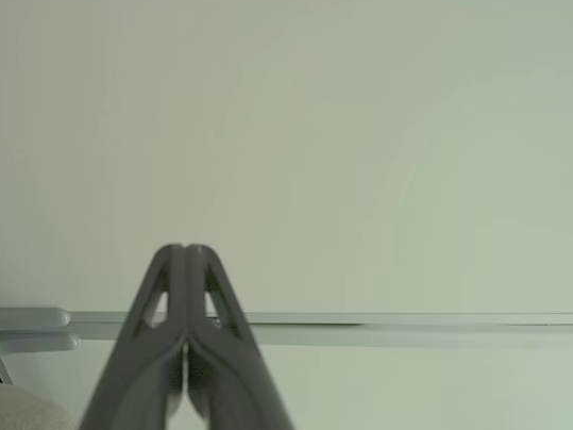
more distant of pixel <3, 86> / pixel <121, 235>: pixel <121, 235>
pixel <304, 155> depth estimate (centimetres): 68.2
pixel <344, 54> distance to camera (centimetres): 61.7
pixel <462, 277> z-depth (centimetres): 81.3
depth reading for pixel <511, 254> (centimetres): 79.5
